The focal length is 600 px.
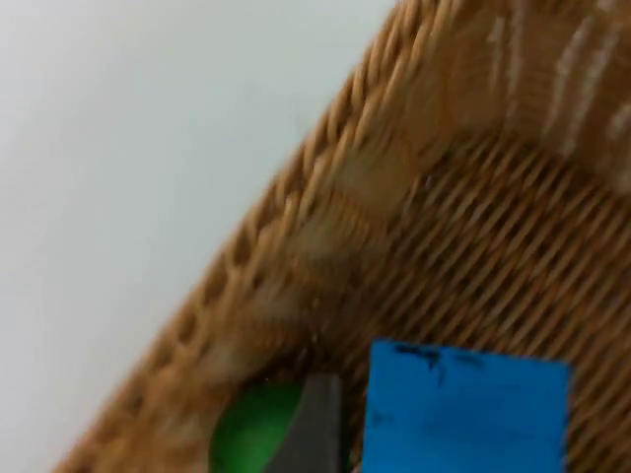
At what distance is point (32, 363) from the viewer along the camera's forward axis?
23.1cm

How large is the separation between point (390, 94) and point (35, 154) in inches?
5.92

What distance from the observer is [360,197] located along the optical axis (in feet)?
0.611

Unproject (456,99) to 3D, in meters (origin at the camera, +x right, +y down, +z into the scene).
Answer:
(0.047, -0.051, 0.200)

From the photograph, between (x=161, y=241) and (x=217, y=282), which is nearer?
(x=217, y=282)

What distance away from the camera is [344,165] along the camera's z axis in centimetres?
16.7

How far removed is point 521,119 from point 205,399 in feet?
0.458

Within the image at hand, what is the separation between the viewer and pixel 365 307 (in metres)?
0.210

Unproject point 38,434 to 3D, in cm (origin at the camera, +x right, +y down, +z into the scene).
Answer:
(-10.3, 6.7, 22.6)

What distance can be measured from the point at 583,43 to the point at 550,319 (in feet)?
0.289

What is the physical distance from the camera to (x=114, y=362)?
8.99 inches

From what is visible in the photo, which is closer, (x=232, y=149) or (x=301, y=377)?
(x=301, y=377)

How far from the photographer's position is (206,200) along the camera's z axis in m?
0.232

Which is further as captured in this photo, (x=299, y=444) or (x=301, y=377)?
(x=301, y=377)

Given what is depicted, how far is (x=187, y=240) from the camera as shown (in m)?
0.231

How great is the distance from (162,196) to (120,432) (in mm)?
100

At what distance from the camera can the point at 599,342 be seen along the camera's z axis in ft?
0.666
